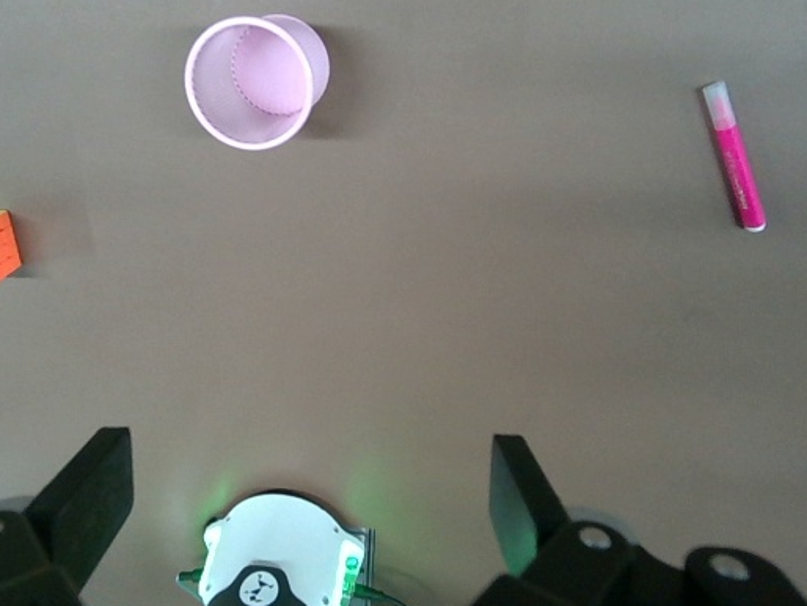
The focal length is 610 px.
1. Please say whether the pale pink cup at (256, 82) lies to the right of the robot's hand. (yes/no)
no
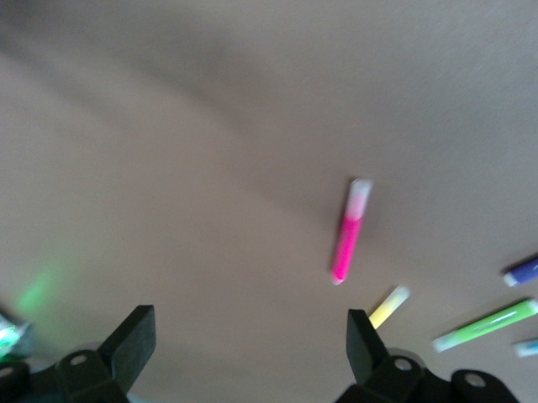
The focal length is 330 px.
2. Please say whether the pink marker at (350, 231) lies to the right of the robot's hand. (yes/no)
yes
